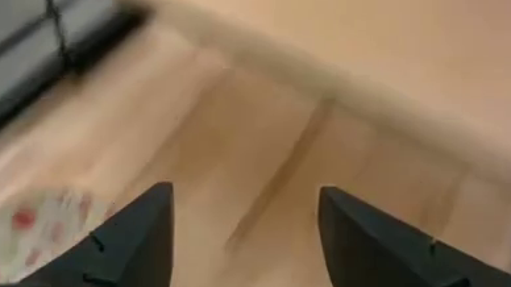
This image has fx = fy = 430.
- Which side of the fingers is the wooden board at column 509, row 86 on, and how far over, in inches? Round it. Spell it out.
- six inches to the right
- How far is the wooden board at column 509, row 86 in front of your fingers, counting only the direction they point, in inches? Round it. Spell it out.
- six inches
